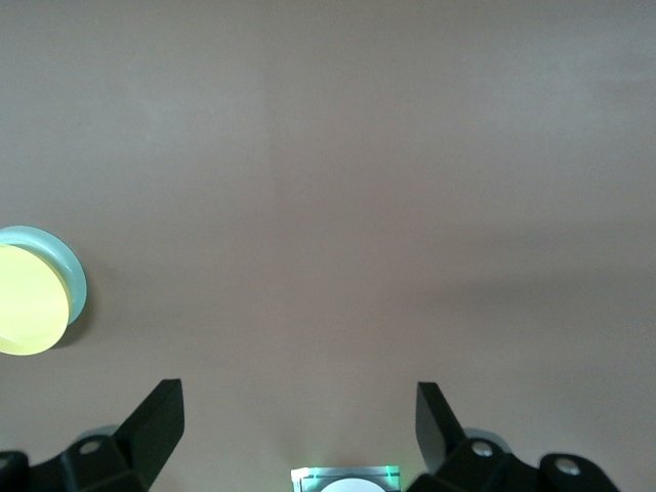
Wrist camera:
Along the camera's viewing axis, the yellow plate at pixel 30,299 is 24.7 in out.
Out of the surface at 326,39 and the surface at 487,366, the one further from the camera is the surface at 487,366.
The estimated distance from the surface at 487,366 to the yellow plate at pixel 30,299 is 29.4 in.
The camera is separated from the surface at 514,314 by 24.6 in.
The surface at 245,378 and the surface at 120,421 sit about 9.7 in from each other.
